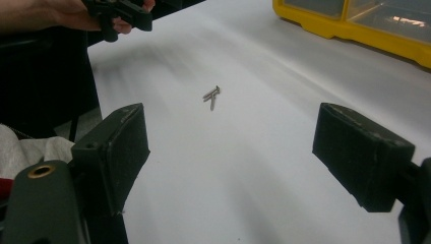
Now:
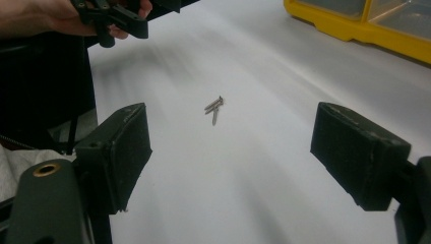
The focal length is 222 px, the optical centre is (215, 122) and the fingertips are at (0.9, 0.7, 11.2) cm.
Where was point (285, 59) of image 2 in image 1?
[275, 54]
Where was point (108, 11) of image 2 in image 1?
[114, 4]
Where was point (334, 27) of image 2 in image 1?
[318, 27]
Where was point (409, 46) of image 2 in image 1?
[382, 41]
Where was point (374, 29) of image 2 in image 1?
[352, 27]
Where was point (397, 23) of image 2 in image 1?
[373, 22]
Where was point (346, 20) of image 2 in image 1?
[327, 20]
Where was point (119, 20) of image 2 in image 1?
[125, 13]
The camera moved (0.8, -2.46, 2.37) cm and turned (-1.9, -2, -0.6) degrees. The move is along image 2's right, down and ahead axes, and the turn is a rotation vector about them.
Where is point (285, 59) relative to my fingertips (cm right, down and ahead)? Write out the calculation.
Same point in image 1: (275, 54)
Lens distortion: small
With the camera's turn undone = (275, 54) rotated by (1.9, 2, 0.6) degrees = (285, 46)
Disparity in y = 46 − 59 = -13 px
Pixels from centre = 46 − 122 = -76 px
Depth = (focal length × move down − pixels from centre × move ahead) ÷ disparity = (222 × (-2.46) − (-76) × 2.37) ÷ (-13) = (-546.12 − (-180.12)) ÷ (-13) = -366 ÷ (-13) = 28.2 cm
Right of the camera = (x − centre x) × depth ÷ focal length = (285 − 215) × 28.2 ÷ 222 = 8.9 cm
Down from the camera = (y − centre y) × depth ÷ focal length = (59 − 122) × 28.2 ÷ 222 = -8.0 cm
Offset = (right, down, depth) − fingertips = (8.9, -8.0, 28.2) − (0.9, 0.7, 11.2) = (8.0, -8.7, 17.0) cm
Between the fingers? no
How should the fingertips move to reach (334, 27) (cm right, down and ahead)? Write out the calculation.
Same point in image 1: (318, 27)
Lens distortion: small
With the camera's turn undone = (318, 27) rotated by (1.9, 2, 0.6) degrees = (330, 18)
Disparity in y = 18 − 27 = -9 px, too small to triangulate
Estimated depth ≈ 28.6 cm
Right of the camera ≈ 15.6 cm
Down from the camera ≈ -12.3 cm
Offset = (right, down, depth) − fingertips = (15.6, -12.3, 28.6) − (0.9, 0.7, 11.2) = (14.7, -13.0, 17.4) cm
Between the fingers? no
